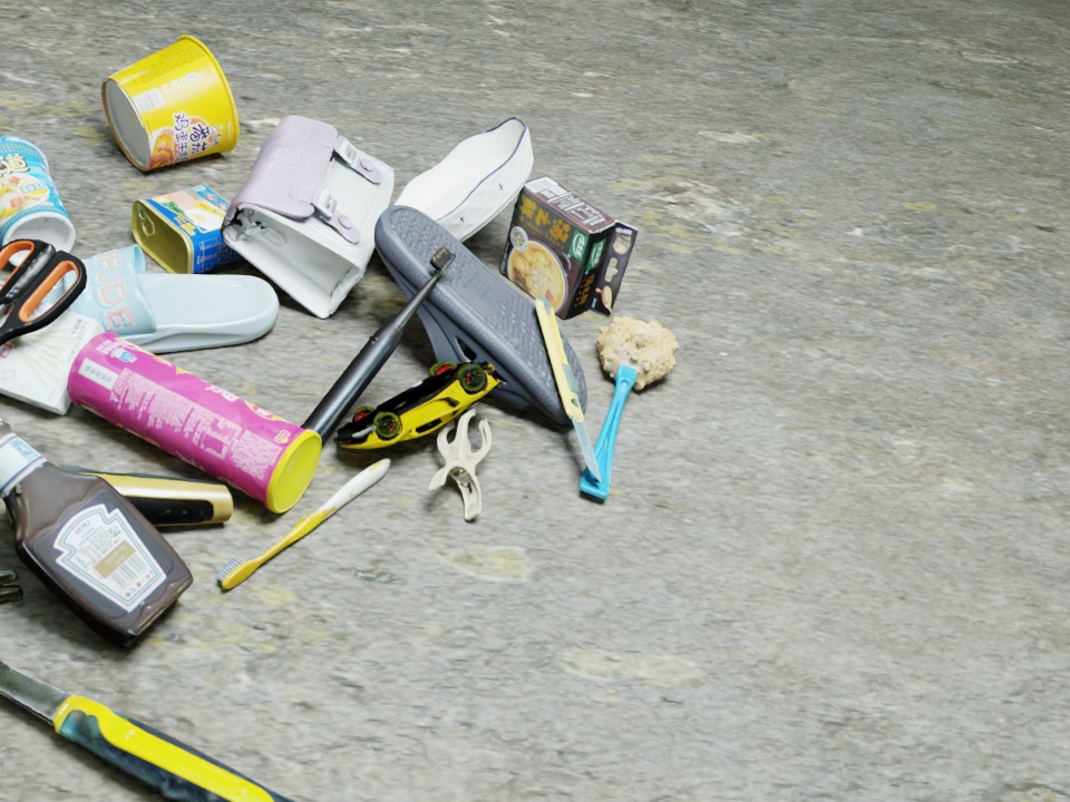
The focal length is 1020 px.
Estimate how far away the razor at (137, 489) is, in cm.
78.1
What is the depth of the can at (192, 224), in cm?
105.9
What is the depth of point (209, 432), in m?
0.808
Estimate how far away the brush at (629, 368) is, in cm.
97.0
